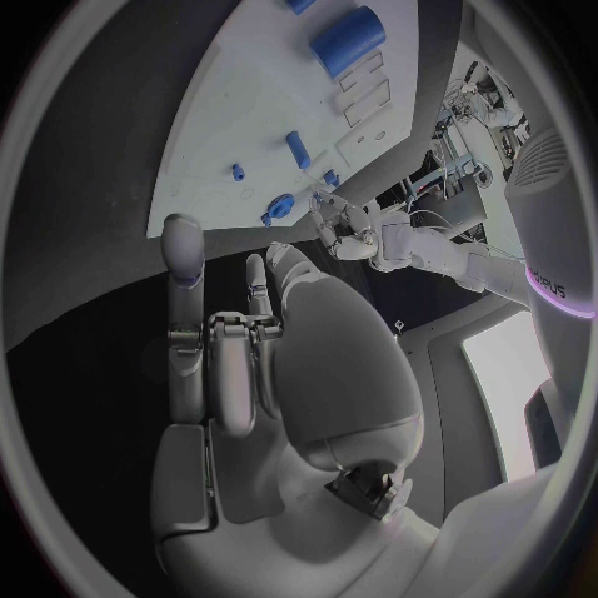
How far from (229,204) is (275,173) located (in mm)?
86

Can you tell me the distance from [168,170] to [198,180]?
0.177 feet

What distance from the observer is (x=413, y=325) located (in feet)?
7.771

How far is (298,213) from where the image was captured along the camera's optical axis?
1.448ft

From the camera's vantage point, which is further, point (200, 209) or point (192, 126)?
point (200, 209)

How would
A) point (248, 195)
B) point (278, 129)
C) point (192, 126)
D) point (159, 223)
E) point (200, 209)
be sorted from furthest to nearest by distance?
point (248, 195) > point (200, 209) > point (159, 223) > point (278, 129) > point (192, 126)

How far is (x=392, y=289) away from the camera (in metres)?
2.598

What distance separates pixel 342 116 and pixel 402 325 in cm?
287.9

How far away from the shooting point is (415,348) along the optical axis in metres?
1.954

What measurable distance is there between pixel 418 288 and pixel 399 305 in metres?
0.393

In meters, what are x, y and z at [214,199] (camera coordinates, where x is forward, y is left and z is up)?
(0.214, 0.124, 0.118)

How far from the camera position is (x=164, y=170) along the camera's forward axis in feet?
0.396

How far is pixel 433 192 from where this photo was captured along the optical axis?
114.9cm

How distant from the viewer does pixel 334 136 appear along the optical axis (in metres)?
0.217

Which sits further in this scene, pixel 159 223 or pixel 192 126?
pixel 159 223

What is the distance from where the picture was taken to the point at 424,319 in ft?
7.438

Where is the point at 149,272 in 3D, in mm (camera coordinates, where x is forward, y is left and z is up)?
(257, 301, 44)

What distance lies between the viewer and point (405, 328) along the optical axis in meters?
2.442

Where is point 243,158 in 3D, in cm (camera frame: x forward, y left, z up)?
(16.4, 6.4, 13.2)

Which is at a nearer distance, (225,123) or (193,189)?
(225,123)

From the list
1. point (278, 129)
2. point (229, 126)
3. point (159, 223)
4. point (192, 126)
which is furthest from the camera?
point (159, 223)

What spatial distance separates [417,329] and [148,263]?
2.947m

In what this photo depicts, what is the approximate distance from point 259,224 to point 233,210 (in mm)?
109
